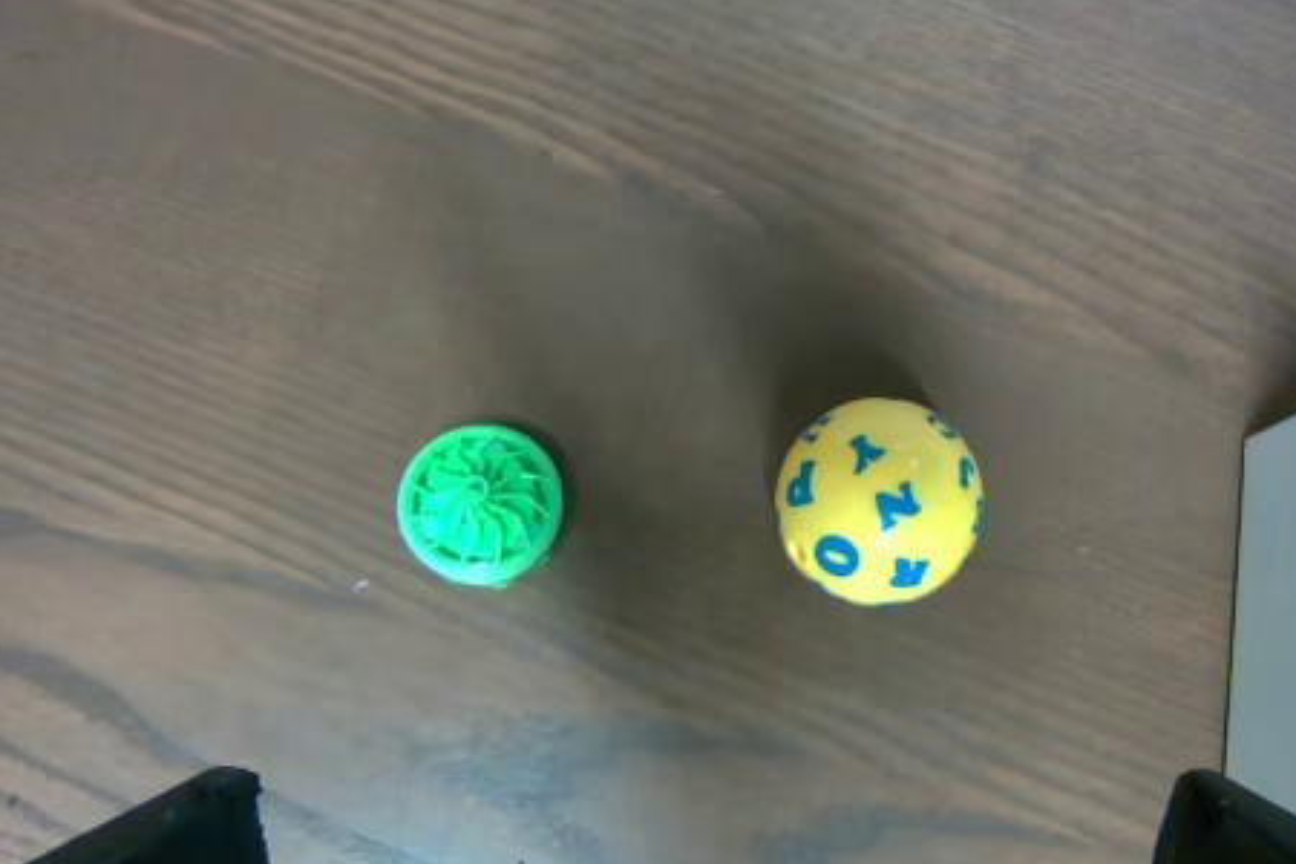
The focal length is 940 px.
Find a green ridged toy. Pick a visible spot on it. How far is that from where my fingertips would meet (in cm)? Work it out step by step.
Where the fingertips would meet: at (689, 821), depth ≈ 9.5 cm
Green ridged toy: at (482, 485), depth ≈ 29.6 cm
Ahead = object depth − fingertip depth = 29.6 − 9.5 = 20.1 cm
Right of the fingertips ≈ -6.7 cm
Down from the fingertips ≈ -3.5 cm
Distance = √(ahead² + right² + down²) = √(20.1² + (-6.7)² + (-3.5)²) = 21.5 cm
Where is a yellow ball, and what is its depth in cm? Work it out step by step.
Location: (879, 491)
Edges: (881, 398), (881, 603)
Size in the image = 603 − 398 = 205 px
Physical size ≈ 6.2 cm
Distance from the camera = focal length × physical size ÷ size in the image = 940 × 6.2 ÷ 205 = 28.4 cm
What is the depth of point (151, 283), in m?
0.331
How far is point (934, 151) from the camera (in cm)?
37.7
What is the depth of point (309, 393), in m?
0.326
